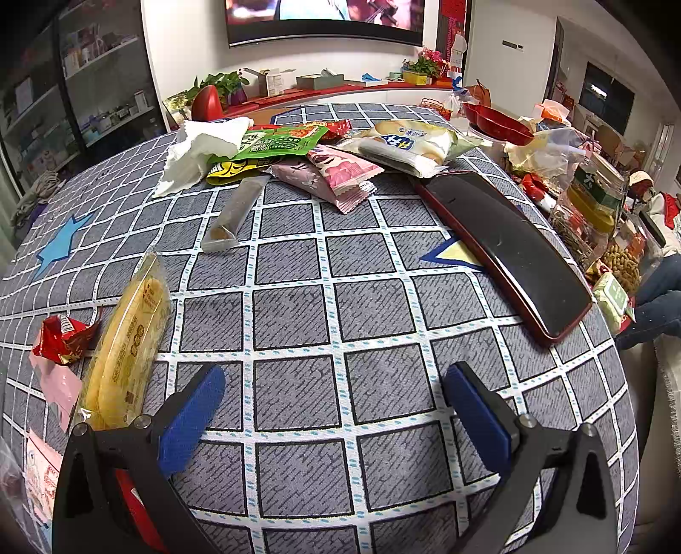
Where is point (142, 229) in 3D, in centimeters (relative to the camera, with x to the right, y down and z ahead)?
(-18.6, -5.3, 19.7)

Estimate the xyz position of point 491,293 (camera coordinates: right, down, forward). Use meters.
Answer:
(0.099, 0.005, 0.143)

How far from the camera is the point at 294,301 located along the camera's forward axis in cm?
14.4

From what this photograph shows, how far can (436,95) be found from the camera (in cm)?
234.2

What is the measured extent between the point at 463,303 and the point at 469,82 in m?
4.22

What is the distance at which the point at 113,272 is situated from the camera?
0.17 m

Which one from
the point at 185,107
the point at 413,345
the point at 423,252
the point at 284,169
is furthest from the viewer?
the point at 185,107

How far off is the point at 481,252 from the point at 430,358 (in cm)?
8.3

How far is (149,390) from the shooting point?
0.362ft

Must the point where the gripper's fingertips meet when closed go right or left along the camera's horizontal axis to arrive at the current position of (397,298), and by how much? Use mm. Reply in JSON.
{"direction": "right", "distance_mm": 35}

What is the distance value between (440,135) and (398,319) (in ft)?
0.67

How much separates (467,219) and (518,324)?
0.08 meters

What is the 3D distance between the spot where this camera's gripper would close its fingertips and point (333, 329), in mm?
12

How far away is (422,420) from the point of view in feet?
0.34

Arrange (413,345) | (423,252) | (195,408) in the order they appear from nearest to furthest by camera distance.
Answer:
(195,408) → (413,345) → (423,252)

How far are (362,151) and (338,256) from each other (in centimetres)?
11.8

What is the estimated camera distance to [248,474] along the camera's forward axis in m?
0.09

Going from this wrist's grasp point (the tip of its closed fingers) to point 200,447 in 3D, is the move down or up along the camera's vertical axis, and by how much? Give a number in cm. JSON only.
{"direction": "down", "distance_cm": 4.3}

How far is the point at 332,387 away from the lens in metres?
0.12

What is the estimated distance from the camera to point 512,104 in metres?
2.32

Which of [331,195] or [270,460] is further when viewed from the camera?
[331,195]

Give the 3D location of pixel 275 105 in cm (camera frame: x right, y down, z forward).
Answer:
(-39.5, -118.9, 139.8)

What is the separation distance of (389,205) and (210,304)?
0.482 feet

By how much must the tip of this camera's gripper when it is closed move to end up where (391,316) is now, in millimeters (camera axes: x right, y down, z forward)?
(31, -18, 6)

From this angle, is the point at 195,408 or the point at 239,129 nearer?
the point at 195,408

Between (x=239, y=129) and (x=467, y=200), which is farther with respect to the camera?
(x=239, y=129)

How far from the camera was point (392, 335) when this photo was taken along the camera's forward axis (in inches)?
5.13
